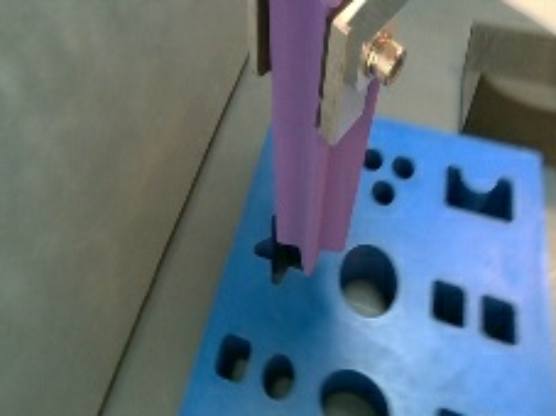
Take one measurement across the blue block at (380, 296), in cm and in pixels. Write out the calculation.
True size ≈ 23.8 cm
Endpoints: (216, 296), (549, 296)
Size in pixels = 549 - 216 = 333 px
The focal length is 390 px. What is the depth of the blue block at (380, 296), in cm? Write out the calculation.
Depth = focal length * true size / size in pixels = 390 * 23.8 / 333 = 27.9 cm
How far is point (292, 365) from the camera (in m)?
0.267
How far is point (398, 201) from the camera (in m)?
0.310
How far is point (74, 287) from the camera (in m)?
0.305
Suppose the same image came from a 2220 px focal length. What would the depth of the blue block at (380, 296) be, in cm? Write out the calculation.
Depth = focal length * true size / size in pixels = 2220 * 23.8 / 333 = 158.7 cm
